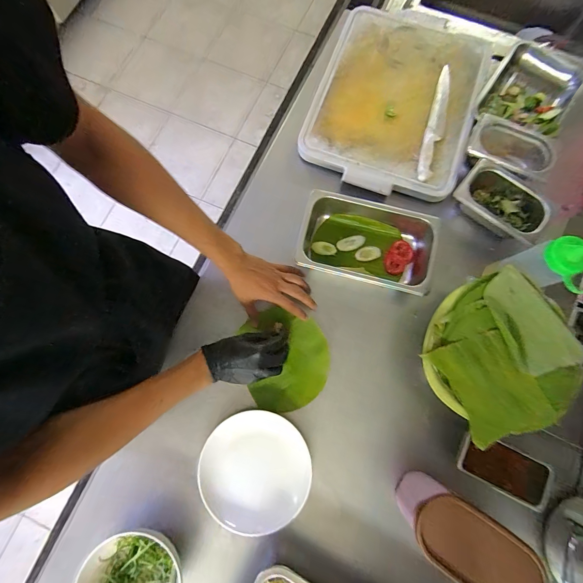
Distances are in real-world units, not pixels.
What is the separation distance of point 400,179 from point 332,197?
6.38 inches

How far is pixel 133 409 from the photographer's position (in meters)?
0.41

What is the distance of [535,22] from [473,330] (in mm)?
1319

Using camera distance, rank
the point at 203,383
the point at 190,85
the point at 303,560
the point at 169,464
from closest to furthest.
the point at 203,383 < the point at 303,560 < the point at 169,464 < the point at 190,85

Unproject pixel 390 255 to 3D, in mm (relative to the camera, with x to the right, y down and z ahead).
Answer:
(205, -74, 633)

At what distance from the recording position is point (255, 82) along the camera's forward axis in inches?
67.95

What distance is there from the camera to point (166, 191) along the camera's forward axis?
450 mm

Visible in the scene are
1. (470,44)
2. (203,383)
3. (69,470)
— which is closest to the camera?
(69,470)

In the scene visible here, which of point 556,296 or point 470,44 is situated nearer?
point 556,296

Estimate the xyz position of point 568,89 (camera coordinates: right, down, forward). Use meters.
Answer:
(0.617, -0.450, 0.681)

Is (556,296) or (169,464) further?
(169,464)

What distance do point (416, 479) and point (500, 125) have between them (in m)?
0.71

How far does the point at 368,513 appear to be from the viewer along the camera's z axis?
21.51 inches

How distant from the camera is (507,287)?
49.8 centimetres

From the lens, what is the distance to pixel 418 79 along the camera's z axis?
2.272 ft

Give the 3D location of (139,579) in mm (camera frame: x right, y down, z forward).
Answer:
(-254, 482, 510)

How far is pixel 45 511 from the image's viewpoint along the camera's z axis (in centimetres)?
127.3

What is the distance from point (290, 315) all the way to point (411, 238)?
0.30 m

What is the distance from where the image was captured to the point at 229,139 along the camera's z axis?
163.7 centimetres

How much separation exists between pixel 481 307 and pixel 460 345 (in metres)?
0.07

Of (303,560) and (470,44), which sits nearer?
(303,560)

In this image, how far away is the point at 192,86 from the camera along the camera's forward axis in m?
1.88

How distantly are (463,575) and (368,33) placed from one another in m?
1.02
